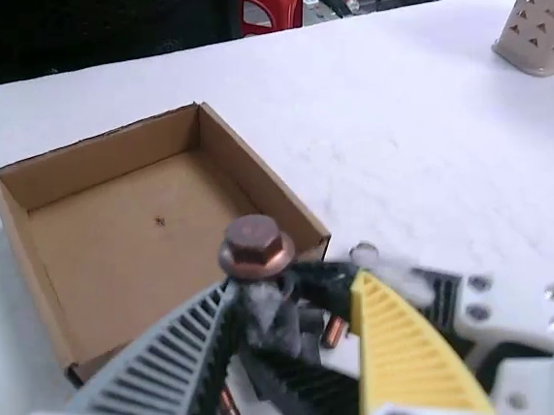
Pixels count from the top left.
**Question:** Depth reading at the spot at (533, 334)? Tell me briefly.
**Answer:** Roughly 112 mm from the viewpoint.

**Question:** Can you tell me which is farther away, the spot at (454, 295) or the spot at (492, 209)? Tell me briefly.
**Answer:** Farther: the spot at (492, 209)

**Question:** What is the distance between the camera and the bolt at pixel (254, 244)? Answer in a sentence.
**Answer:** The depth is 118 mm.

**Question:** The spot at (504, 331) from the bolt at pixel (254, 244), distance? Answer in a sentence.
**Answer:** They're about 68 mm apart.

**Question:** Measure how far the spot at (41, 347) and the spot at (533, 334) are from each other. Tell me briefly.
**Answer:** Roughly 252 mm.

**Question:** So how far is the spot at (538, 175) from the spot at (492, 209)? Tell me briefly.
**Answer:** Straight line: 63 mm.

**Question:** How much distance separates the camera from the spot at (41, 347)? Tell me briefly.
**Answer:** Close to 255 mm.

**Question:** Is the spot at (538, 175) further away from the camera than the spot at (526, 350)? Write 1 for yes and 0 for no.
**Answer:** 1

